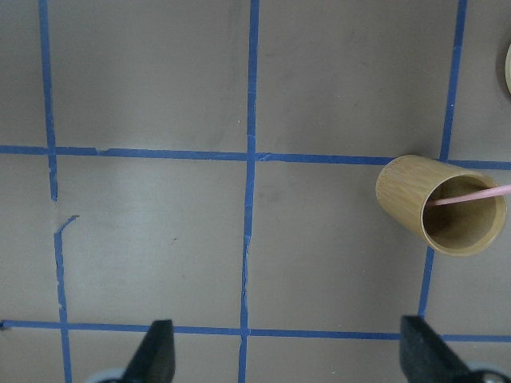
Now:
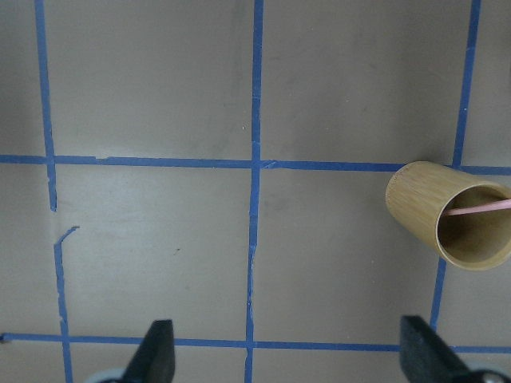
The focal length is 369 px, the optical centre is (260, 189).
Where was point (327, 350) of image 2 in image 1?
[319, 338]
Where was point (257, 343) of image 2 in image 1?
[251, 331]
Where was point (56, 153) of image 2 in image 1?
[57, 144]
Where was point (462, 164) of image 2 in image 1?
[449, 158]
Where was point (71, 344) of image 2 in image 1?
[70, 331]
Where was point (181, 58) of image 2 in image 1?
[180, 53]
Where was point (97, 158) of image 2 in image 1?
[97, 149]
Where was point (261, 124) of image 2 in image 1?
[256, 117]
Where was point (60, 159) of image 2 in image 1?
[61, 150]
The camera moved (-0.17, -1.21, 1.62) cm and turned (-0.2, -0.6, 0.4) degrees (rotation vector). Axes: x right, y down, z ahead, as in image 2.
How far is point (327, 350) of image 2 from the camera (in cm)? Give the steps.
Same point in image 1: (319, 338)
Lens distortion: small
Without the rotation = (319, 338) rotated by (0.2, 0.6, -0.4) degrees = (324, 336)
Shift in y = 336 - 350 = -14 px
Pixels from centre = 336 - 189 = 147 px
Depth = (focal length * move down - pixels from centre * move ahead) / shift = (369 * (-1.21) - 147 * 1.62) / (-14) = (-446.49 - 238.14) / (-14) = -684.63 / (-14) = 48.9 cm
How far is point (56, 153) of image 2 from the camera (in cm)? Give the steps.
Same point in image 1: (57, 144)
Lens distortion: small
Without the rotation = (57, 144) rotated by (0.2, 0.6, -0.4) degrees = (62, 144)
Shift in y = 144 - 153 = -9 px, too small to triangulate
Depth: about 43.9 cm
